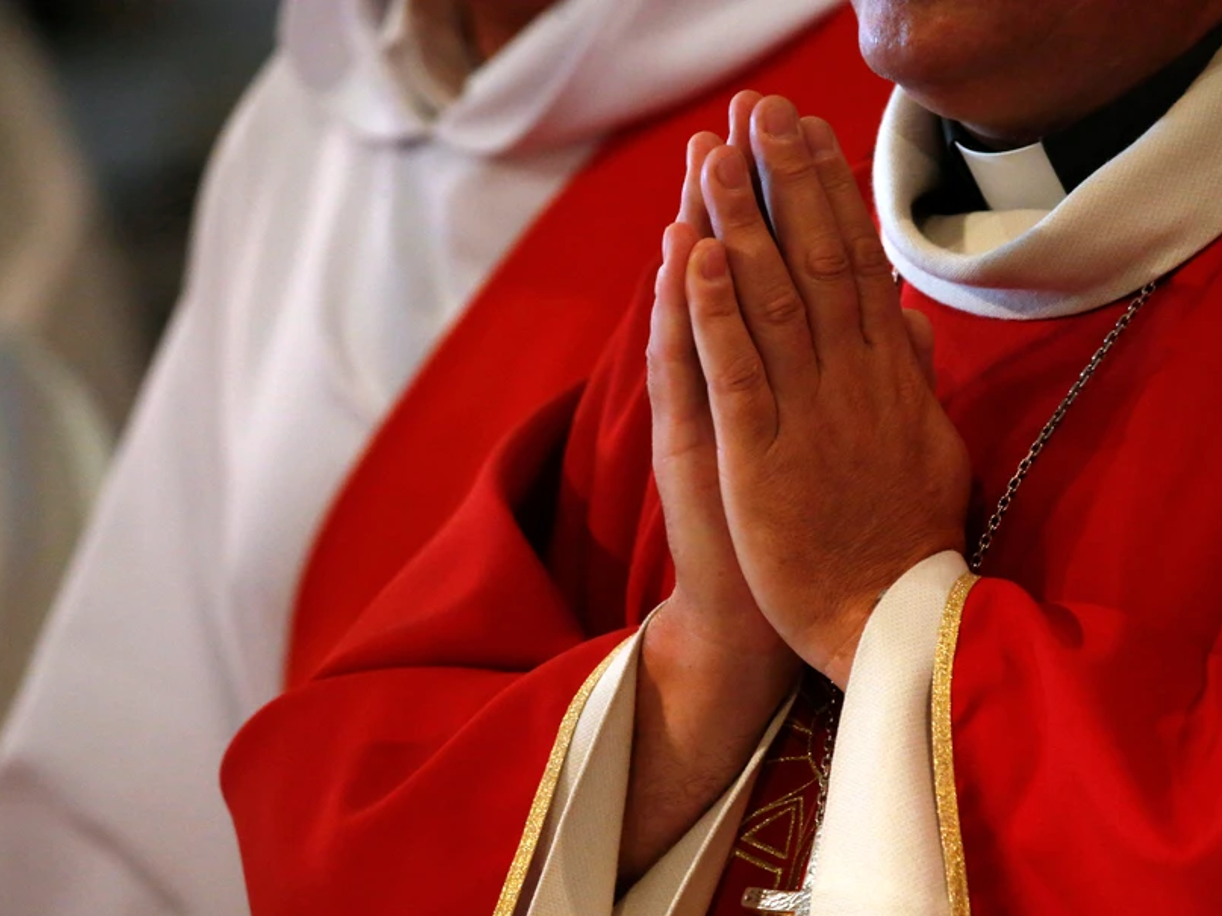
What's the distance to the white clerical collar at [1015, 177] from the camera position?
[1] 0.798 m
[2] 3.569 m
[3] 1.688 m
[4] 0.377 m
[1]
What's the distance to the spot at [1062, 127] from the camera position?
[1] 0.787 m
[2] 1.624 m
[1]
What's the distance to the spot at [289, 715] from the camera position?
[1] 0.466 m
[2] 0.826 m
[2]
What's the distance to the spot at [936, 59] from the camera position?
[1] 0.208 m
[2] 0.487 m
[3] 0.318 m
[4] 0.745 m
[4]
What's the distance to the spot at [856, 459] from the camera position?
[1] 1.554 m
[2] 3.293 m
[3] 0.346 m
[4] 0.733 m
[4]
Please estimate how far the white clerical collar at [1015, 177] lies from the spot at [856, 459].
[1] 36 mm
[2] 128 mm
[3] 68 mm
[2]
